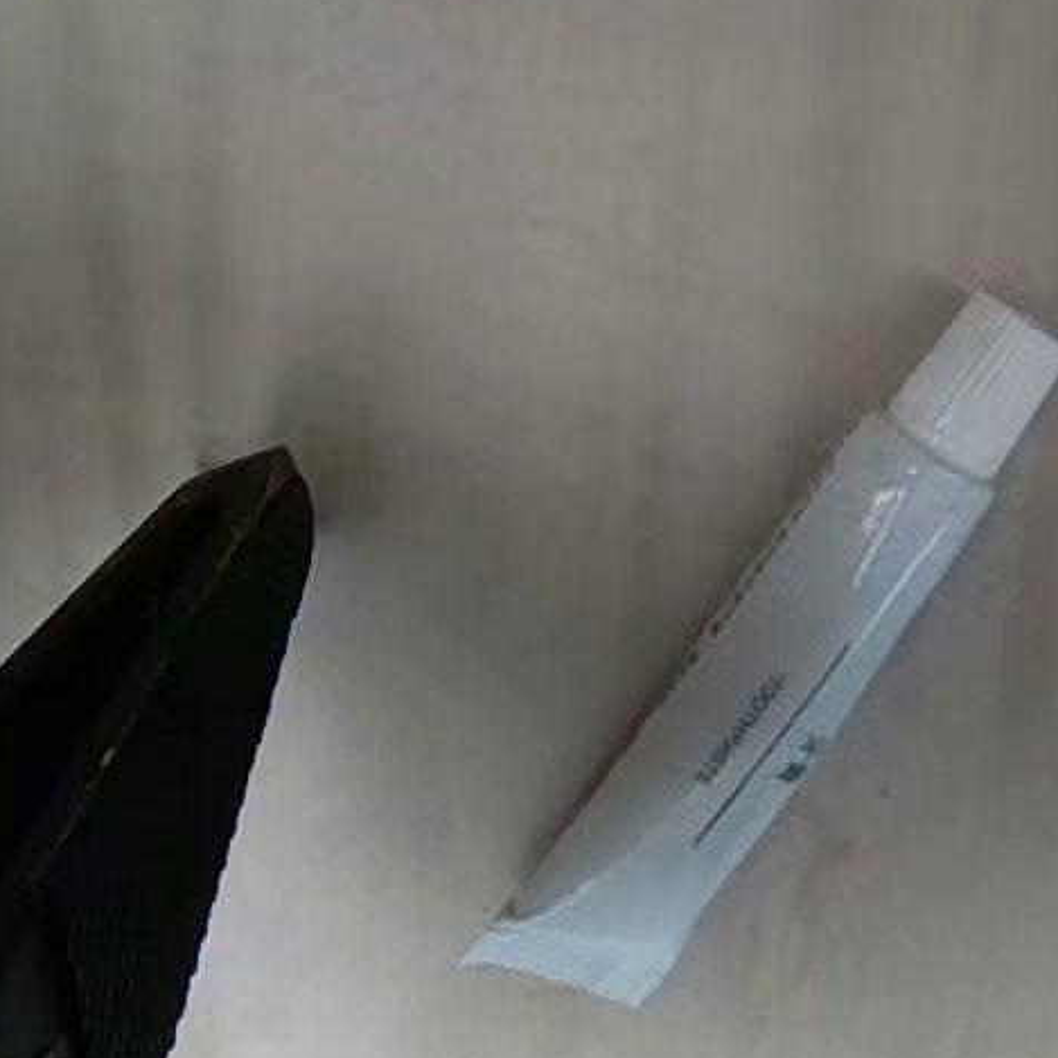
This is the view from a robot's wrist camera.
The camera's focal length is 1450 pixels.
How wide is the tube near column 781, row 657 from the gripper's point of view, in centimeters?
1.5 cm
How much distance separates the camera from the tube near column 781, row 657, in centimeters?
12.9 cm
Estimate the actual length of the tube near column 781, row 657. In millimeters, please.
78 mm
